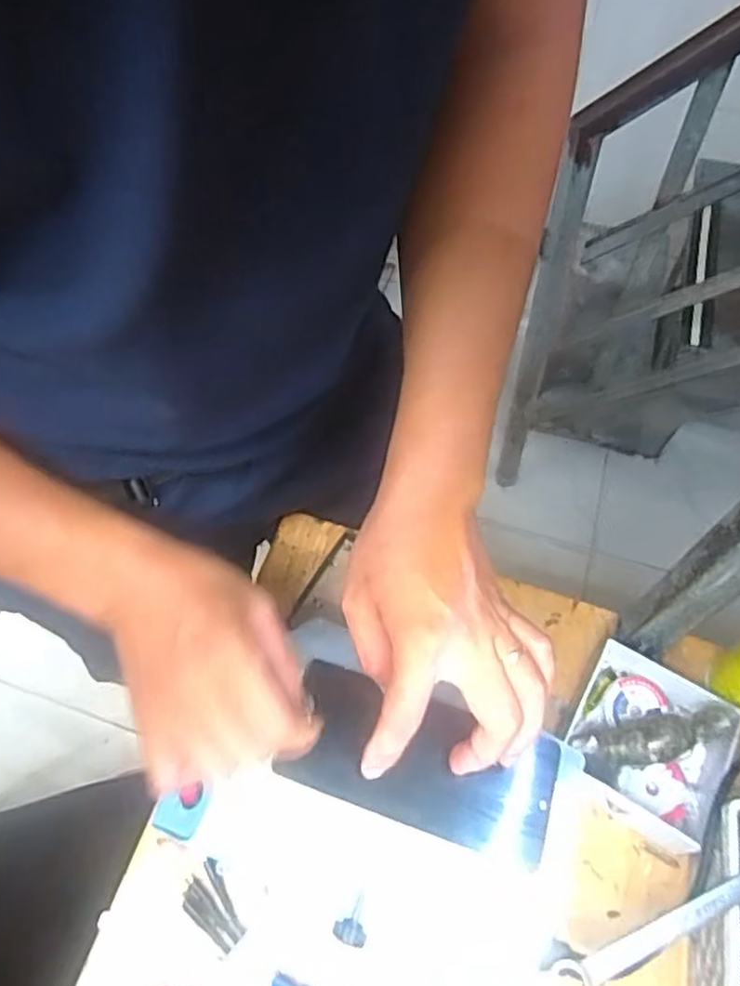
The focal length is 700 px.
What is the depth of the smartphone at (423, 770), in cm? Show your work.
Opposite edges: (279, 764), (543, 854)
True size parallel to the image plane ≈ 15.9 cm
Apparent size = √((543 - 279)² + (854 - 764)²) = 279 px
Depth = focal length × true size / apparent size = 700 × 15.9 / 279 = 39.9 cm
